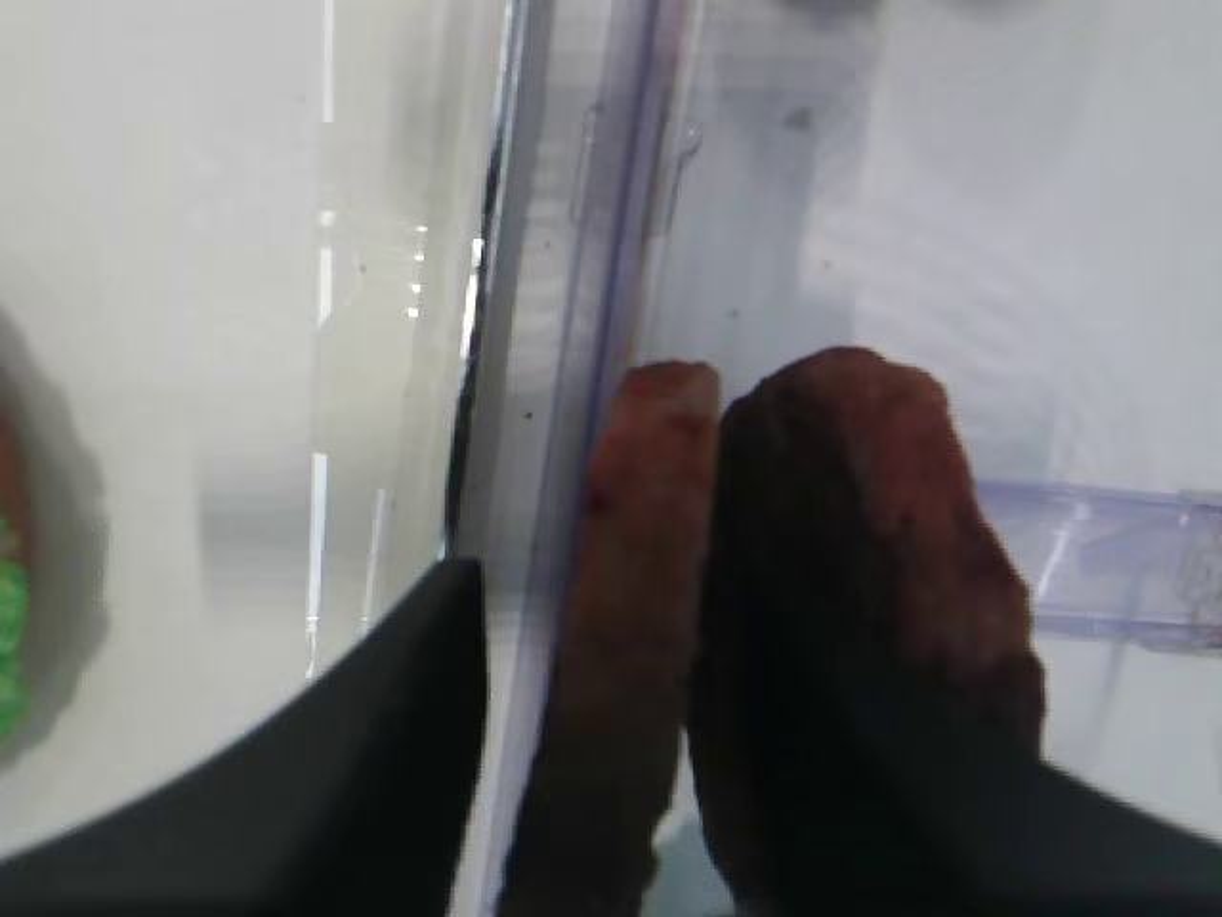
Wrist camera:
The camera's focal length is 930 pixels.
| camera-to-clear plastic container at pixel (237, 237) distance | 0.154 m. |
